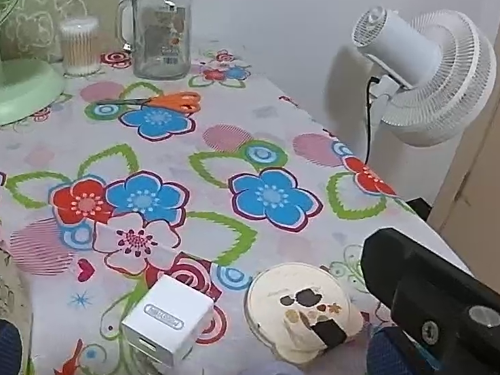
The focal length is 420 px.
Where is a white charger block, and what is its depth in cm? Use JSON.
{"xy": [165, 325], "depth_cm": 24.0}
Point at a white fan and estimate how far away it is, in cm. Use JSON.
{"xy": [441, 62], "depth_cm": 63.1}
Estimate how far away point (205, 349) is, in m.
0.254
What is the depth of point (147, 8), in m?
0.485
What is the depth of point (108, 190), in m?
0.371
